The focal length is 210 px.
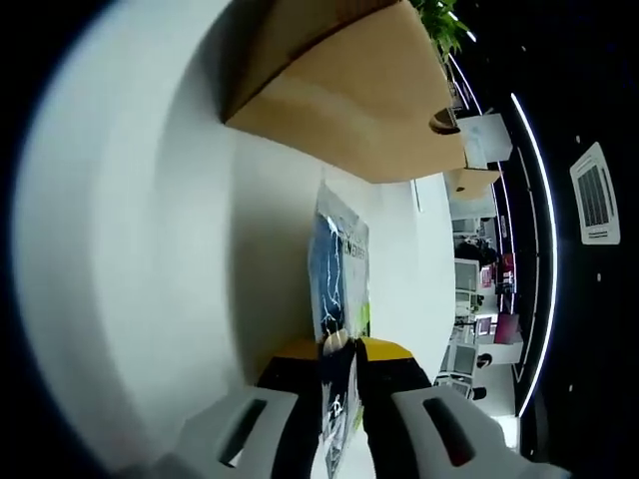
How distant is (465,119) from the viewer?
3755 millimetres

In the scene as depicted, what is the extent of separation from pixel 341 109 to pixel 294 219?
0.066 m

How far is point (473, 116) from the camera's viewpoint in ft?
11.968

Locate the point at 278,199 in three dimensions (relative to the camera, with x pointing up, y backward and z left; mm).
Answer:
(26, -111, 30)

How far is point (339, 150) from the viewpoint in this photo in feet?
0.428

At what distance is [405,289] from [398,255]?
5.1 centimetres

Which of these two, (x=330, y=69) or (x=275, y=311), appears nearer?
(x=330, y=69)

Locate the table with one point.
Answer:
(130, 229)

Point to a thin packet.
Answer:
(338, 279)

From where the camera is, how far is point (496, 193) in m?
4.061

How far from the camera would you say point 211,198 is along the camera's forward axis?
8.0 centimetres

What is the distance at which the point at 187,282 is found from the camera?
0.227 ft

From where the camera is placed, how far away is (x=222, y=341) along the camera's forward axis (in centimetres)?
7.8

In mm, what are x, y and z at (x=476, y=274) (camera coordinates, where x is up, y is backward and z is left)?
(-318, -1909, -1566)

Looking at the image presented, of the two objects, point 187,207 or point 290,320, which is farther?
point 290,320

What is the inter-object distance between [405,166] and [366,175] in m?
0.037

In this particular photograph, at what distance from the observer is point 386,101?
0.256ft

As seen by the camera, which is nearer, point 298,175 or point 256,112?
point 256,112

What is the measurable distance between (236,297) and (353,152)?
115 millimetres
